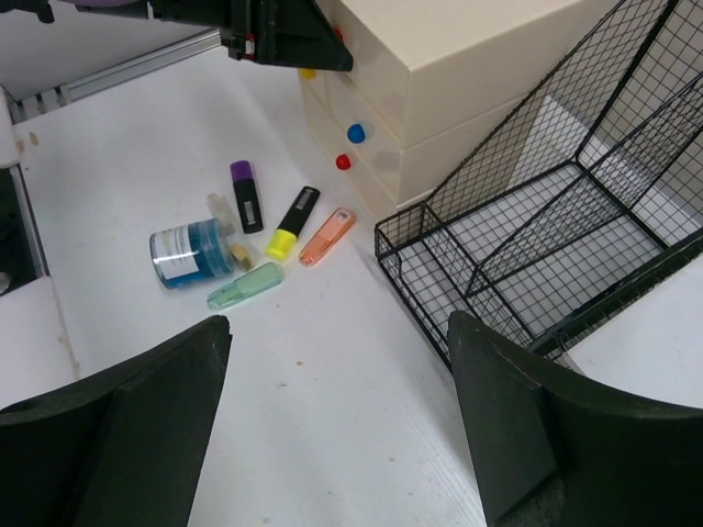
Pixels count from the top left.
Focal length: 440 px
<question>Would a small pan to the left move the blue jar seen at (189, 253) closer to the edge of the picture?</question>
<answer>no</answer>
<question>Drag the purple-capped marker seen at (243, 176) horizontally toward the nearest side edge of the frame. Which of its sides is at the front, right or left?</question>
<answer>left</answer>
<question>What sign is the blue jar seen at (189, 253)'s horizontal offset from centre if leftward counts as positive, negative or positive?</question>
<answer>positive</answer>
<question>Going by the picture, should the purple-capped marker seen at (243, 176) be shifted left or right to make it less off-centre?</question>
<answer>right</answer>
